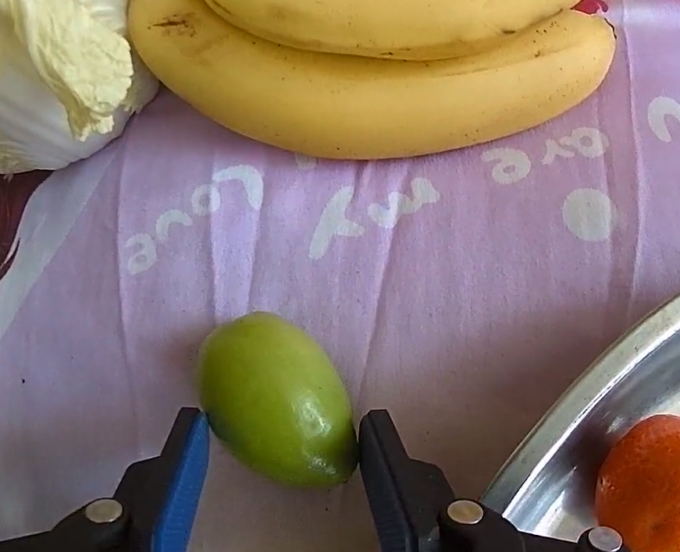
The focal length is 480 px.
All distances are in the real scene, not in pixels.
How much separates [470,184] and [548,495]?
97mm

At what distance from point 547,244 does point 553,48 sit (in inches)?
2.57

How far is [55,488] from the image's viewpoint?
0.477ft

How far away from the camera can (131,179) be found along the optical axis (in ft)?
0.556

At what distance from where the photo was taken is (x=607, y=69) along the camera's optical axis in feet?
0.481

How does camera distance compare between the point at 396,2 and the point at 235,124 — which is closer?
the point at 396,2

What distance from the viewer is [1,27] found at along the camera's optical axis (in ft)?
0.285

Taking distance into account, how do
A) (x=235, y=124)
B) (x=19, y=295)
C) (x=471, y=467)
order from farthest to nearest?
(x=19, y=295)
(x=235, y=124)
(x=471, y=467)

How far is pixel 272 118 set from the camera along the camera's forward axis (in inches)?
5.64

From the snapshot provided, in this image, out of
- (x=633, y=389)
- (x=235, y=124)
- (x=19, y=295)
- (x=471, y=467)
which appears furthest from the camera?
(x=19, y=295)

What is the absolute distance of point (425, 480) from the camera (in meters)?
0.086

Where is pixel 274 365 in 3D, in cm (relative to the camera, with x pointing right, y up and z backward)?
(-1.6, -2.2, -11.5)

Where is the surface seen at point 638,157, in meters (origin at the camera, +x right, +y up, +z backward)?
(0.105, 0.042, -0.141)

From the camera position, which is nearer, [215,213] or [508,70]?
[508,70]

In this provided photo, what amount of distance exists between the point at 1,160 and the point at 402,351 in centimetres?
15.8

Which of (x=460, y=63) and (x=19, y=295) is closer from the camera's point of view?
(x=460, y=63)

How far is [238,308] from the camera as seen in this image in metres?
0.151

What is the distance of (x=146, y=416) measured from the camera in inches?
5.76

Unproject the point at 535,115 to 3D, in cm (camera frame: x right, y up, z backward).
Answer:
(6.7, 5.4, -14.6)

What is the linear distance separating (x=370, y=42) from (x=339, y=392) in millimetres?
93

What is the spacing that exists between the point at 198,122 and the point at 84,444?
129 millimetres

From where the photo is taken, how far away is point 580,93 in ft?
0.476

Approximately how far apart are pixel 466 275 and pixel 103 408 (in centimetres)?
13.0
